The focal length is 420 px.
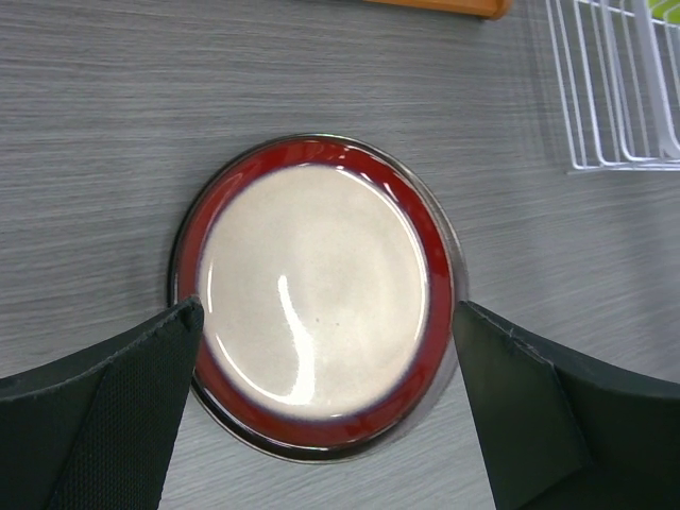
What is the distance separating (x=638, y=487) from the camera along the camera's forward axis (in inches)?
2.58

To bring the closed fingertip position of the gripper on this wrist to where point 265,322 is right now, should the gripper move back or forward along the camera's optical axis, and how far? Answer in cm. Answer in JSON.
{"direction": "forward", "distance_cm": 11.4}

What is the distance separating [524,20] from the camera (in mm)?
447

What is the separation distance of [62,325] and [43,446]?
8.24 inches

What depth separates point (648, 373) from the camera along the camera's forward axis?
1.507ft

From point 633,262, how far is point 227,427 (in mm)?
474

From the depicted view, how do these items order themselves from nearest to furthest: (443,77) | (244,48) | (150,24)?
(150,24)
(244,48)
(443,77)

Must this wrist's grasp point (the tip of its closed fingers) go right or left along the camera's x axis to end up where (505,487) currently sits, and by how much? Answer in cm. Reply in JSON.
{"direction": "right", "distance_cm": 4.6}

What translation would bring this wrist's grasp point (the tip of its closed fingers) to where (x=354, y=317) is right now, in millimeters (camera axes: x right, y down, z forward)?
(12, 23, 140)

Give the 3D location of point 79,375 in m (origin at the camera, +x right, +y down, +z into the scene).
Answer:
(-0.051, 0.023, 0.080)

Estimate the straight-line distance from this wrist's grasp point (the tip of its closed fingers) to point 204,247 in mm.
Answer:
124

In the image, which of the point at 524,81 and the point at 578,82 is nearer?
the point at 524,81

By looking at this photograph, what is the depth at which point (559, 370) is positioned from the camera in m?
0.084

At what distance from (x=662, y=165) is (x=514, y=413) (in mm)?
568

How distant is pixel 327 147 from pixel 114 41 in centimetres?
15.7

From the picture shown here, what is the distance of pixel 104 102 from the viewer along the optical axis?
0.266m

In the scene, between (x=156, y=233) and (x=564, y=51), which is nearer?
(x=156, y=233)

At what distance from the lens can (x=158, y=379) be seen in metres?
0.111

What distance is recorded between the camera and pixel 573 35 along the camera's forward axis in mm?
477

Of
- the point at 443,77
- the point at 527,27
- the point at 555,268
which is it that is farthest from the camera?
the point at 527,27

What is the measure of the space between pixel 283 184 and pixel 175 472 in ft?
0.633

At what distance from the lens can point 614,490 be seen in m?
0.070

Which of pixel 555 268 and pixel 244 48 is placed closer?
pixel 244 48

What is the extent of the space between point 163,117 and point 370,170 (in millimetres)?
146

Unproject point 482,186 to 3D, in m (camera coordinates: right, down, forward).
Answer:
(0.133, -0.067, 0.392)

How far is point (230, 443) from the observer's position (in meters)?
0.272

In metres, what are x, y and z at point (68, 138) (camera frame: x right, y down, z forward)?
(-0.169, -0.073, 0.255)
